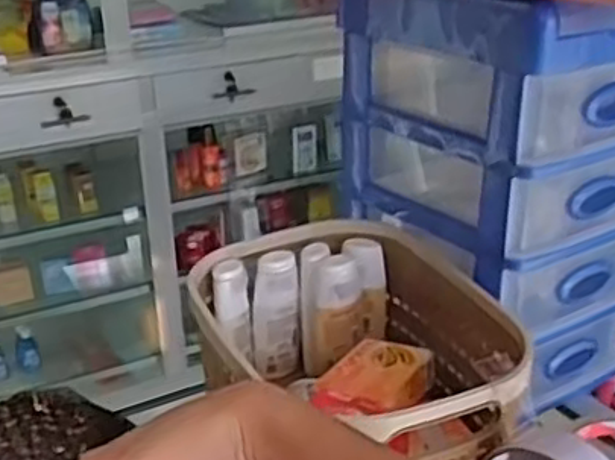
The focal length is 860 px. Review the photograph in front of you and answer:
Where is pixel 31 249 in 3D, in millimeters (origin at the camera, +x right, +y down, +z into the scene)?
(-580, 43, 1789)

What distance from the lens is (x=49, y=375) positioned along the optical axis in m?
1.958

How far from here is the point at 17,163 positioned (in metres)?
1.791

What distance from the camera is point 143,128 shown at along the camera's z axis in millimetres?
1780

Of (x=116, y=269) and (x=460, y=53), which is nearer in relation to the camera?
(x=460, y=53)

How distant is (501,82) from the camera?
495mm

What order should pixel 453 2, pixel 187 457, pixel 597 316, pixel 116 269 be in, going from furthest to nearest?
pixel 116 269
pixel 597 316
pixel 453 2
pixel 187 457

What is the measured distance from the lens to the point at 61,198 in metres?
1.816

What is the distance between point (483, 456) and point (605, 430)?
0.142 metres

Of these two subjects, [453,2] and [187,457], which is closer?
[187,457]

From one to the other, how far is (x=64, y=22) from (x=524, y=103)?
1.533 m

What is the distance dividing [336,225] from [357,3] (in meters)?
0.146

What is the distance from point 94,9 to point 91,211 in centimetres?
42.4

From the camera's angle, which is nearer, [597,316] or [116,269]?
[597,316]

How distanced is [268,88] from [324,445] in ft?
5.110

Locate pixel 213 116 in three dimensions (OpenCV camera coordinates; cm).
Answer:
(-20.2, -23.8, 185.3)

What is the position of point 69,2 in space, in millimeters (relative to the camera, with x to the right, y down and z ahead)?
(-501, -472, 1838)

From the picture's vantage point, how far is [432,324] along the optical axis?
0.574 metres

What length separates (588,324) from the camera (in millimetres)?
577

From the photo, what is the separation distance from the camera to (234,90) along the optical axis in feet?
6.081

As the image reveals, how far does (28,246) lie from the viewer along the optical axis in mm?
1785

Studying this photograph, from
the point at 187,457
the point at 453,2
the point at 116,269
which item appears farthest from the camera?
the point at 116,269

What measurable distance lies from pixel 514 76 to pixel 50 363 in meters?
1.686
